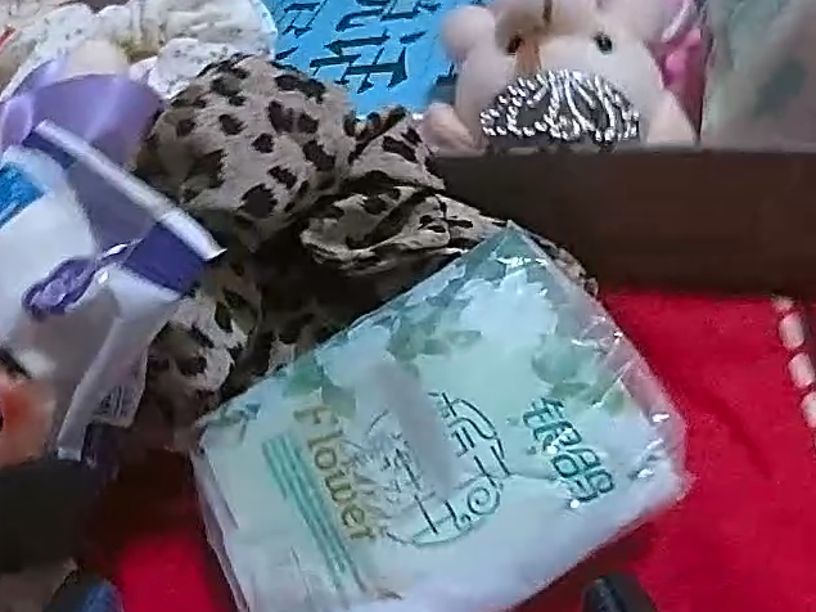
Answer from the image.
With x growing to the right, is centre_x minus the plush bunny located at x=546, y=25's x greater than zero?
=> no
Which half of a mirrored copy of this photo contains the plush bunny, left or right?
=> left
Reading the photo as a north-up map, which of the plush bunny or the pale green tissue pack would you reach first when walking in from its northern edge?
=> the plush bunny
